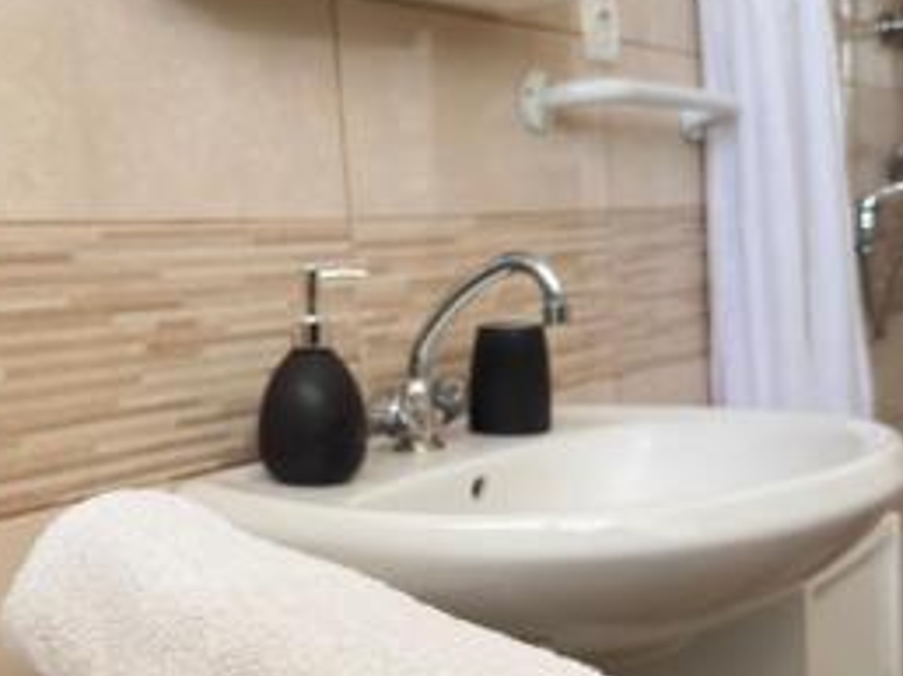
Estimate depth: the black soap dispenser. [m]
1.26 meters
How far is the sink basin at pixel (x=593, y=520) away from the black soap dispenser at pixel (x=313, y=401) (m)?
0.30 meters
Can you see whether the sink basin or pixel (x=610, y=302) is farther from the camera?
pixel (x=610, y=302)
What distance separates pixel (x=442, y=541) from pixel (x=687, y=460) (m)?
0.54 meters
